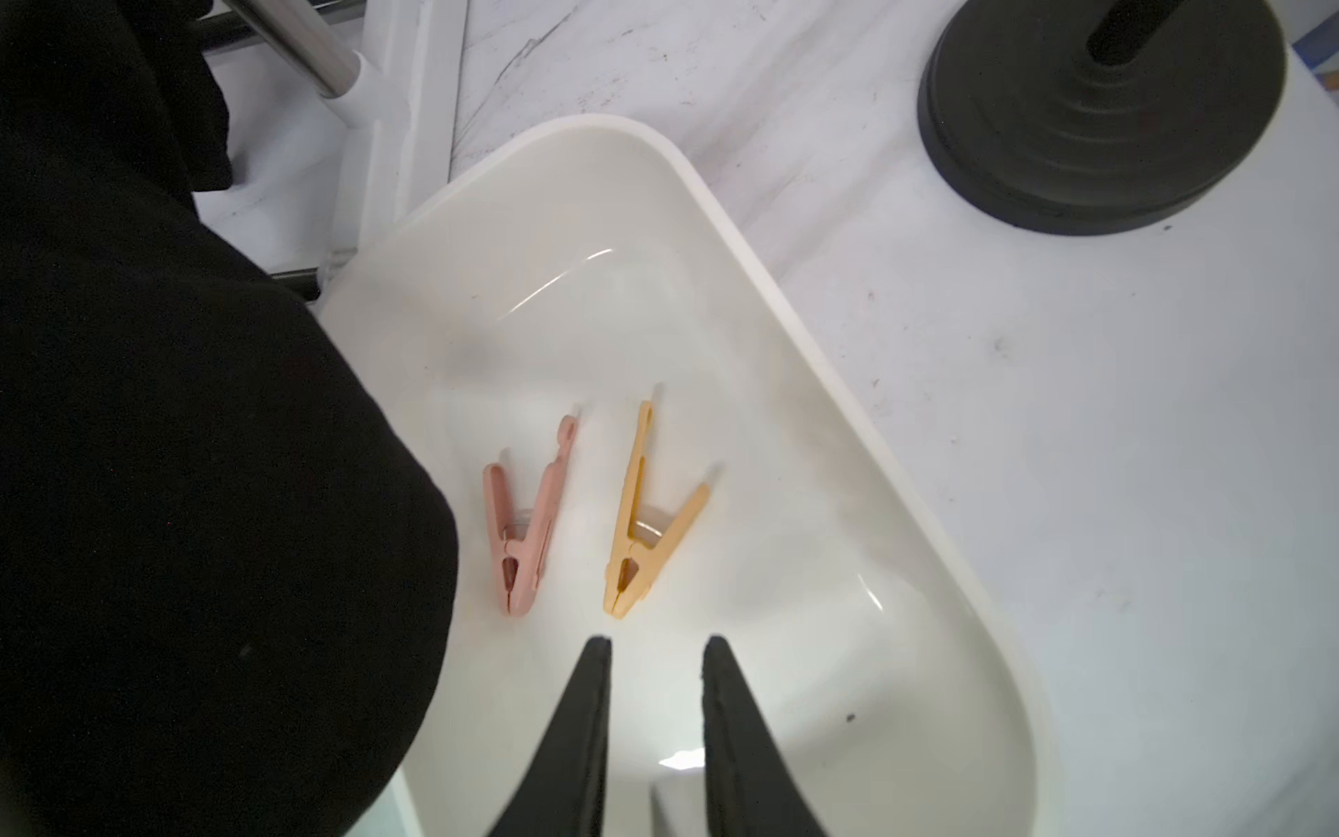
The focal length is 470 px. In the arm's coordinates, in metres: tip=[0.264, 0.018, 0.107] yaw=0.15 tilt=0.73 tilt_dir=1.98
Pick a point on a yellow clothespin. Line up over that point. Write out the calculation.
Yellow clothespin: pixel (625, 536)
Where the gripper would land: (708, 599)
Offset right in the image ~ -0.030 m
Offset up in the image ~ 0.022 m
Image right, in the arm's axes = (cos(yaw), sin(yaw)) = (cos(0.15), sin(0.15)) = (0.989, 0.149)
Image up, in the arm's axes = (-sin(yaw), cos(yaw)) = (-0.149, 0.989)
Move = offset right * image right + offset up * image up = -0.030 * (0.989, 0.149) + 0.022 * (-0.149, 0.989) = (-0.033, 0.017) m
Target = tip + move = (0.264, 0.018) + (-0.033, 0.017) = (0.231, 0.035) m
Distance to move = sqrt((-0.033)**2 + 0.017**2) = 0.037 m
Lined up to begin with (within 0.02 m)? 0.037 >= 0.02, so no
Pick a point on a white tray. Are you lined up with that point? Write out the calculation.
White tray: pixel (790, 326)
Where the gripper would land: (708, 599)
Offset right in the image ~ 0.032 m
Offset up in the image ~ 0.076 m
Image right, in the arm's axes = (cos(yaw), sin(yaw)) = (cos(0.15), sin(0.15)) = (0.989, 0.149)
Image up, in the arm's axes = (-sin(yaw), cos(yaw)) = (-0.149, 0.989)
Move = offset right * image right + offset up * image up = 0.032 * (0.989, 0.149) + 0.076 * (-0.149, 0.989) = (0.020, 0.080) m
Target = tip + move = (0.264, 0.018) + (0.020, 0.080) = (0.284, 0.098) m
Distance to move = sqrt(0.020**2 + 0.080**2) = 0.082 m
Lined up (within 0.02 m)? 0.082 >= 0.02, so no
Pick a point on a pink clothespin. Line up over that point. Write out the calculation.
Pink clothespin: pixel (525, 570)
Where the gripper would land: (708, 599)
Offset right in the image ~ -0.073 m
Offset up in the image ~ 0.009 m
Image right, in the arm's axes = (cos(yaw), sin(yaw)) = (cos(0.15), sin(0.15)) = (0.989, 0.149)
Image up, in the arm's axes = (-sin(yaw), cos(yaw)) = (-0.149, 0.989)
Move = offset right * image right + offset up * image up = -0.073 * (0.989, 0.149) + 0.009 * (-0.149, 0.989) = (-0.074, -0.002) m
Target = tip + move = (0.264, 0.018) + (-0.074, -0.002) = (0.190, 0.016) m
Distance to move = sqrt((-0.074)**2 + (-0.002)**2) = 0.074 m
Lined up to begin with (within 0.02 m)? 0.074 >= 0.02, so no
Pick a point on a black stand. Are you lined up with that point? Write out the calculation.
Black stand: pixel (1100, 109)
Where the gripper would land: (708, 599)
Offset right in the image ~ 0.151 m
Offset up in the image ~ 0.166 m
Image right, in the arm's axes = (cos(yaw), sin(yaw)) = (cos(0.15), sin(0.15)) = (0.989, 0.149)
Image up, in the arm's axes = (-sin(yaw), cos(yaw)) = (-0.149, 0.989)
Move = offset right * image right + offset up * image up = 0.151 * (0.989, 0.149) + 0.166 * (-0.149, 0.989) = (0.125, 0.187) m
Target = tip + move = (0.264, 0.018) + (0.125, 0.187) = (0.389, 0.205) m
Distance to move = sqrt(0.125**2 + 0.187**2) = 0.225 m
Lined up (within 0.02 m)? 0.225 >= 0.02, so no
